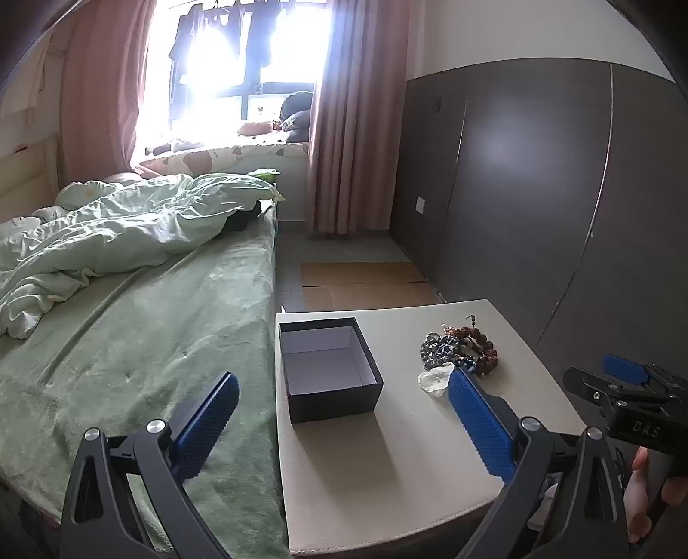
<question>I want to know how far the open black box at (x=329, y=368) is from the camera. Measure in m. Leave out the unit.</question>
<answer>0.351</answer>
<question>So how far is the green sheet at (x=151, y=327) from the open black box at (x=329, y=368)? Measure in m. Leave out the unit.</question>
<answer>0.320</answer>
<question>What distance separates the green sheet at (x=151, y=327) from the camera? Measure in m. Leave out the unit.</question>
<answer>0.370</answer>
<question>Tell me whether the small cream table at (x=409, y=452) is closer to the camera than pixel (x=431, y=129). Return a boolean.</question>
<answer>True</answer>
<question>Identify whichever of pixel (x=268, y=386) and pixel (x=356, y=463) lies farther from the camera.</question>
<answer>pixel (x=268, y=386)</answer>
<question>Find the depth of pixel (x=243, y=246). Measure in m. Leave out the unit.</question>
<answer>0.663</answer>
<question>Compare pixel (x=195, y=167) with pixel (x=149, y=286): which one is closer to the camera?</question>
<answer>pixel (x=149, y=286)</answer>
